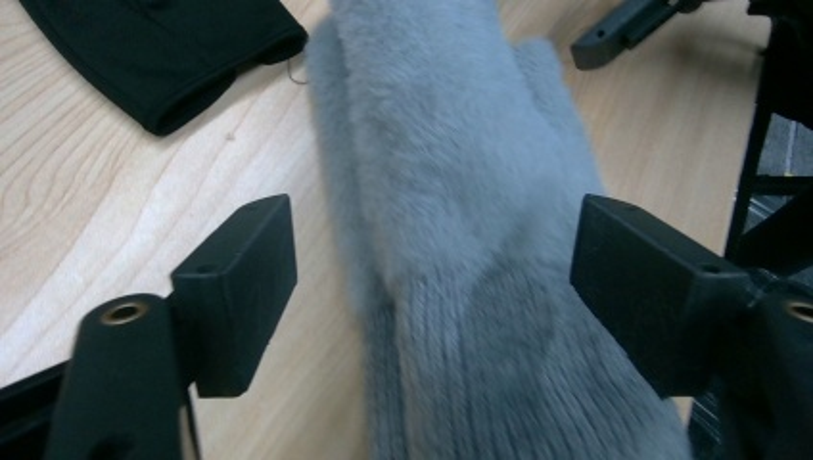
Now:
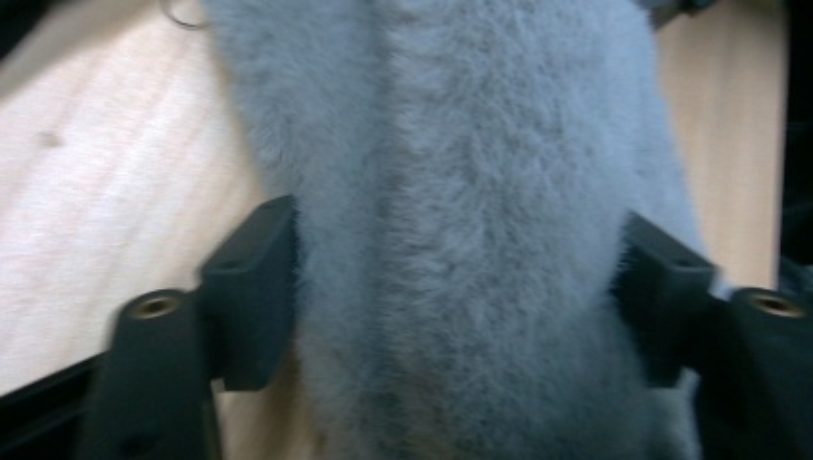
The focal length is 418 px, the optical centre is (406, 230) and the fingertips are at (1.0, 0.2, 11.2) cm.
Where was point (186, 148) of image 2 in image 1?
[292, 144]
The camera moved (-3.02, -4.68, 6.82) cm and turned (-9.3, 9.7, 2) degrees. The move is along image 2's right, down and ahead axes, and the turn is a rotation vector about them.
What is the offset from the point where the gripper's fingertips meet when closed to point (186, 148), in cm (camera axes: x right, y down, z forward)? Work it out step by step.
Same point in image 1: (292, 144)
Lens distortion: small
Without the rotation = (292, 144) rotated by (9.3, -9.7, -2) degrees = (199, 67)
Shift in y = 67 - 148 = -81 px
Pixels from centre = 67 - 230 = -163 px
Depth = (focal length * move down - pixels from centre * move ahead) / shift = (418 * (-4.68) - (-163) * 6.82) / (-81) = (-1956.24 - (-1111.66)) / (-81) = -844.58 / (-81) = 10.4 cm
Right of the camera = (x - centre x) * depth / focal length = (186 - 406) * 10.4 / 418 = -5.5 cm
Down from the camera = (y - centre y) * depth / focal length = (148 - 230) * 10.4 / 418 = -2.0 cm
From the fingertips = (right, down, depth) - fingertips = (-5.5, -2.0, 10.4) - (1.0, 0.2, 11.2) = (-6.5, -2.2, -0.8) cm
Between the fingers? no
